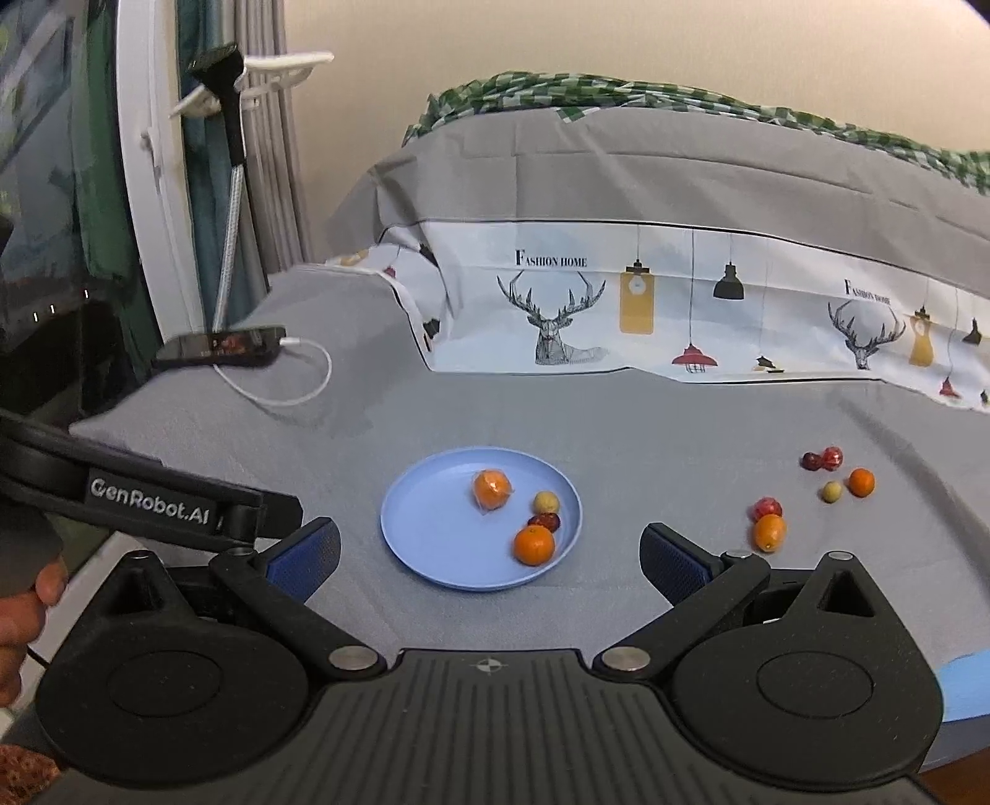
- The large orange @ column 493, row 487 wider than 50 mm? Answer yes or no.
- No.
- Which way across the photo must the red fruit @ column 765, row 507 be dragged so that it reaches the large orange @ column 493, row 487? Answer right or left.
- Left.
